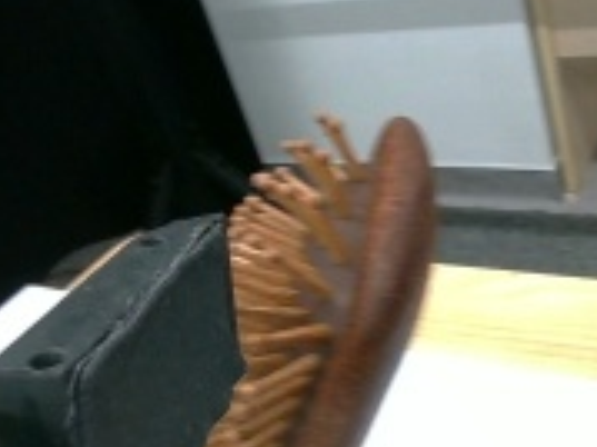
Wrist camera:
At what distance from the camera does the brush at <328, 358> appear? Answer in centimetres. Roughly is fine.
approx. 13 cm
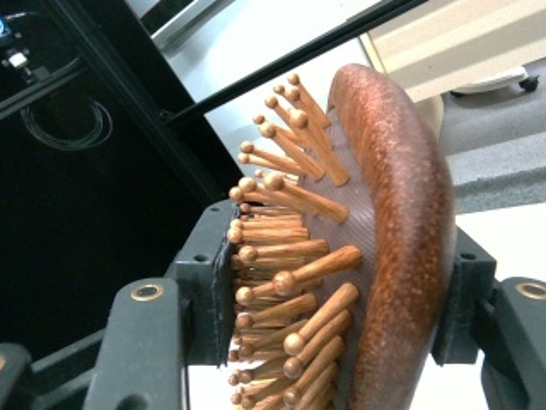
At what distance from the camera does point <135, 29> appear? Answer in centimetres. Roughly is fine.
approx. 119 cm
